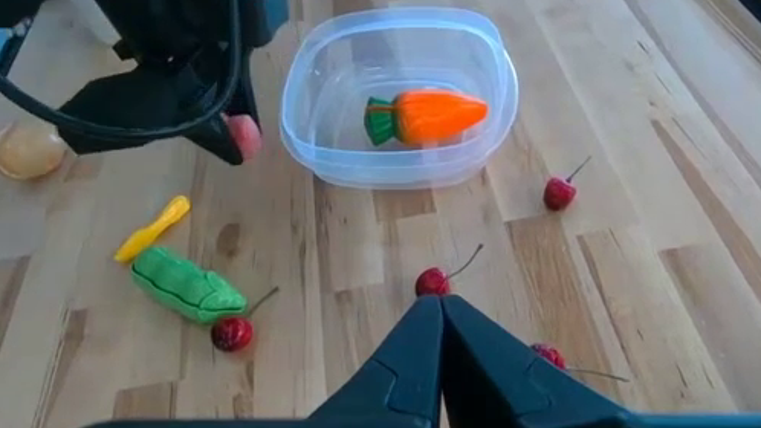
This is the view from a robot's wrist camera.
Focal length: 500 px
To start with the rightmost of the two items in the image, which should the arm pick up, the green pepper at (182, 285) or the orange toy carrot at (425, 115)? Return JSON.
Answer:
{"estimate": "the orange toy carrot"}
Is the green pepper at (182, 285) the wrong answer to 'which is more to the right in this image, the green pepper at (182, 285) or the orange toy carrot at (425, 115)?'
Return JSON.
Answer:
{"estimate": "yes"}
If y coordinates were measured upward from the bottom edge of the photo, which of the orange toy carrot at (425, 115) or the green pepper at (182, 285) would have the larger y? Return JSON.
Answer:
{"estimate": "the orange toy carrot"}
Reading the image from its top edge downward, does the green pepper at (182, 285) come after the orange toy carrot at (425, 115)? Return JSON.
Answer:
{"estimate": "yes"}
